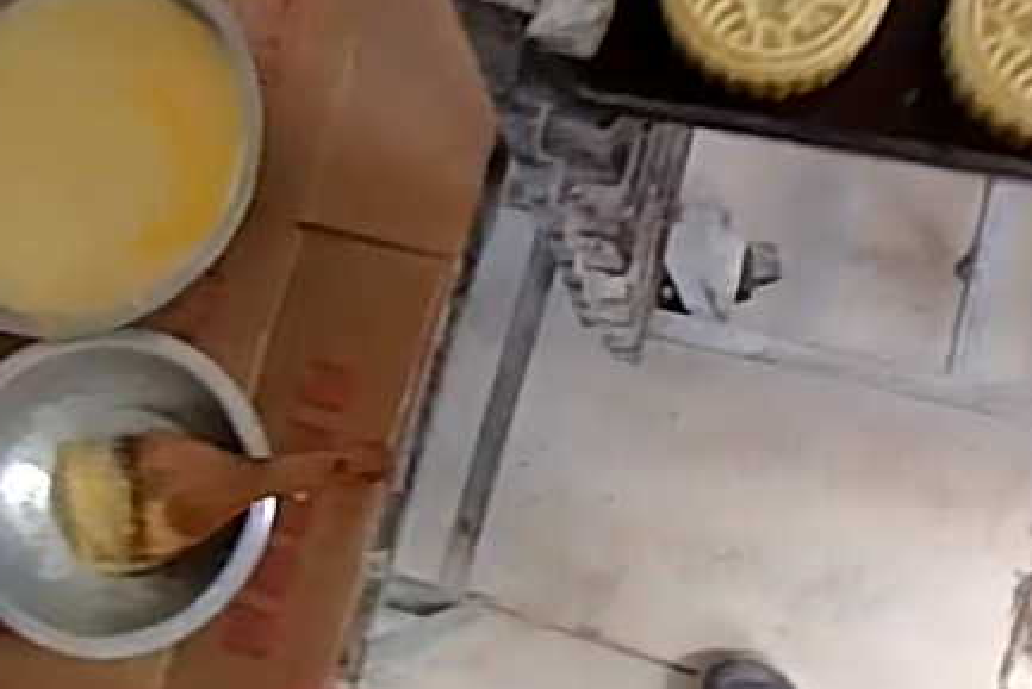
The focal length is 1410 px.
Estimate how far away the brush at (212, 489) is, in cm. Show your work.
Edge pixels: (55, 517), (385, 465)
True span across the view ≈ 19.3 cm
Span in the image = √((385 − 55)² + (517 − 465)²) = 334 px
Distance = focal length × true span ÷ span in the image = 1410 × 19.3 ÷ 334 = 81.5 cm
